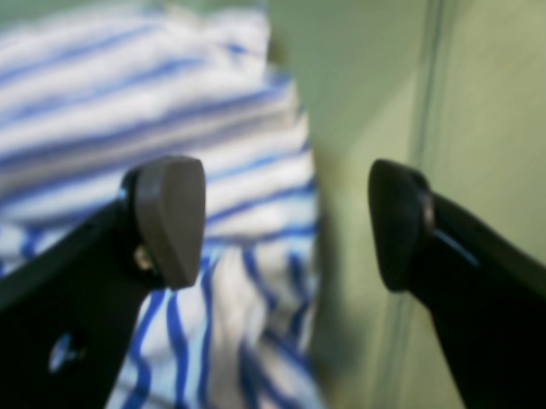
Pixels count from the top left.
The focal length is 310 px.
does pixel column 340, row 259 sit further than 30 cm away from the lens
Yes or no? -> no
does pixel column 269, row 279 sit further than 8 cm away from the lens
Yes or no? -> yes
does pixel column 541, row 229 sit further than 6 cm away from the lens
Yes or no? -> yes
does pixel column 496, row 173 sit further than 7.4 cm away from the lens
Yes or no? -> yes
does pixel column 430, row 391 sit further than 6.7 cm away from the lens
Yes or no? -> yes
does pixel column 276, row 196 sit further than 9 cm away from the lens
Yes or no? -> yes
